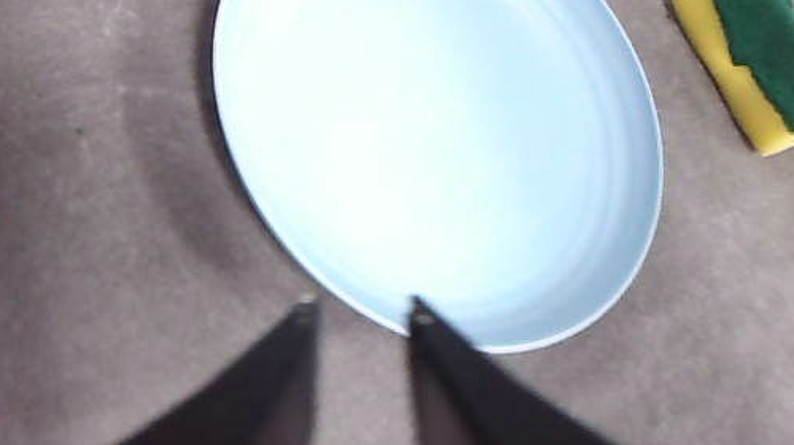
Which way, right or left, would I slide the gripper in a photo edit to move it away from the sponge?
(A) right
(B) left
B

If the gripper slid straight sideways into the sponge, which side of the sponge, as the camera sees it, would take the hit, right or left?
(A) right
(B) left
B

